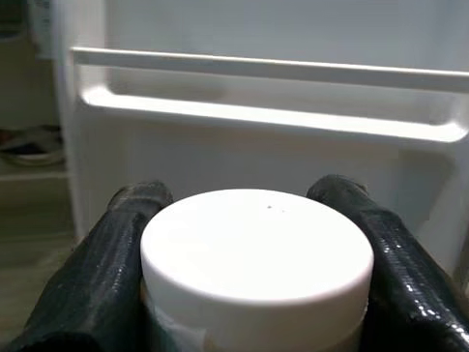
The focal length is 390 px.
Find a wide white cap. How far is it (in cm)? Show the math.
Location: (257, 262)
Edges: (144, 297), (367, 297)
Size in the image = 367 - 144 = 223 px
Real size ≈ 3.5 cm
Depth = focal length × real size / size in the image = 390 × 3.5 / 223 = 6.1 cm
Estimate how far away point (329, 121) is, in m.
0.31
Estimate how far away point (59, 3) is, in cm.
33.2
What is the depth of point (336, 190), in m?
0.09
